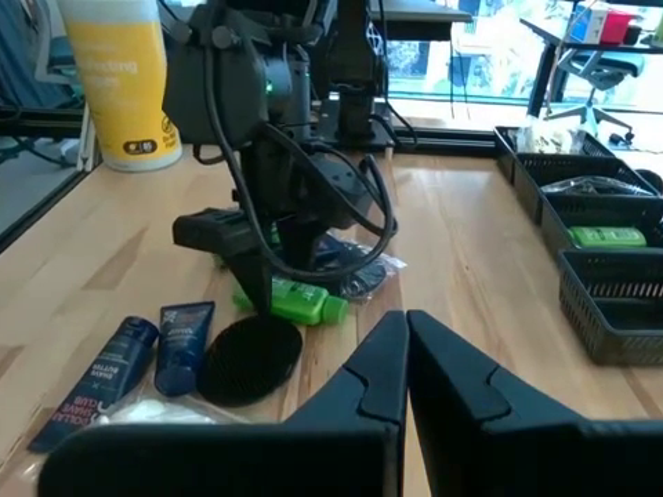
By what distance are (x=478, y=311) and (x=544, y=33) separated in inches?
91.85

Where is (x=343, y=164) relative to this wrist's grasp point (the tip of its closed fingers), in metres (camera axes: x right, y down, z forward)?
(-0.010, -0.085, 0.249)

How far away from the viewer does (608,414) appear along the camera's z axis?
12.64 inches

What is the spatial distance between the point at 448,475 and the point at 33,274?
48.6 cm

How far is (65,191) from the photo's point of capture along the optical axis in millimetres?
583

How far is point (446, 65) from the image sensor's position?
11.041ft

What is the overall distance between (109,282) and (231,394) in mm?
190

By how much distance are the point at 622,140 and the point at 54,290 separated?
3592mm

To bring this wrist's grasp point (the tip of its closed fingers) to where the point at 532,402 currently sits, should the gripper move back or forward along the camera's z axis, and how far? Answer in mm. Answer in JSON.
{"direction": "back", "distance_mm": 48}

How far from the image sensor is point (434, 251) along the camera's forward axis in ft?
1.61

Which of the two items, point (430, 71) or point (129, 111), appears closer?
point (129, 111)

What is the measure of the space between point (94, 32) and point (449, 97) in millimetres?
3278

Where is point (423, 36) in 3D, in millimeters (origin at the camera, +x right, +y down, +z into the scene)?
(237, -543, 1128)

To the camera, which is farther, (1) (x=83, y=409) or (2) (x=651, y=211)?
(2) (x=651, y=211)

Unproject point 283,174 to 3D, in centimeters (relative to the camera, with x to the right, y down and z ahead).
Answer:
(-3.4, -5.4, 33.3)

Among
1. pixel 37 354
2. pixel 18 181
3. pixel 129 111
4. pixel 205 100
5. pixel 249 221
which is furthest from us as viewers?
pixel 18 181

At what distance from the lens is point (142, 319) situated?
14.22 inches

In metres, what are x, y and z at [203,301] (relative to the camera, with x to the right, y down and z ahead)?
(-0.116, 0.049, 0.422)

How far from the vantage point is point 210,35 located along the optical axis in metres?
0.26

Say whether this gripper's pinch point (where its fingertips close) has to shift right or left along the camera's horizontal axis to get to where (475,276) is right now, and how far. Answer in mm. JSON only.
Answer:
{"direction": "right", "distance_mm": 131}

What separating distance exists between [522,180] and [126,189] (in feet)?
1.68

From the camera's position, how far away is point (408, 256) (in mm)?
486

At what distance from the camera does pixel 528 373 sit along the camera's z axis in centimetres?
35.4

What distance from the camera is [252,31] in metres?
0.27

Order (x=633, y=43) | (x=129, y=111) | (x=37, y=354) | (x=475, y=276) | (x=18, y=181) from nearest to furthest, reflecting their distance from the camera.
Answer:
(x=37, y=354), (x=475, y=276), (x=129, y=111), (x=633, y=43), (x=18, y=181)

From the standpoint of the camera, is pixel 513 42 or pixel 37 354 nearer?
pixel 37 354

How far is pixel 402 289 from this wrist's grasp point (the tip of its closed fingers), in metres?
0.34
